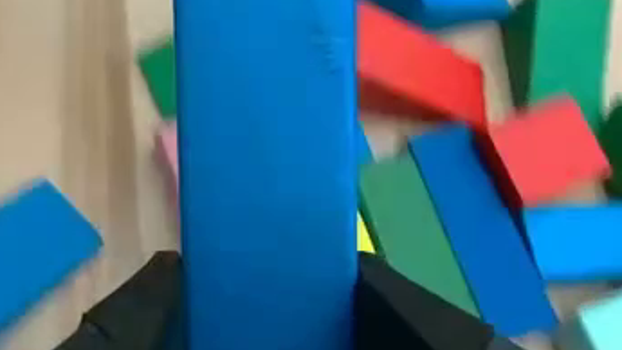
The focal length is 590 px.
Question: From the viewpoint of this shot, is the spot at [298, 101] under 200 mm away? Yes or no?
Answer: yes

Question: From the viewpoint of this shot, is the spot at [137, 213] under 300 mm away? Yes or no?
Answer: yes

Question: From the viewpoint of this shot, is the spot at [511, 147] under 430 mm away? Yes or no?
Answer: yes

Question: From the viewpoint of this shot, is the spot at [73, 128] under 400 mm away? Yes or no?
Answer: yes

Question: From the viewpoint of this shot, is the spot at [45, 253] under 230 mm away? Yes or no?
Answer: yes

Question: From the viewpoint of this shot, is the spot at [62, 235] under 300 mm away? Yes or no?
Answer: yes

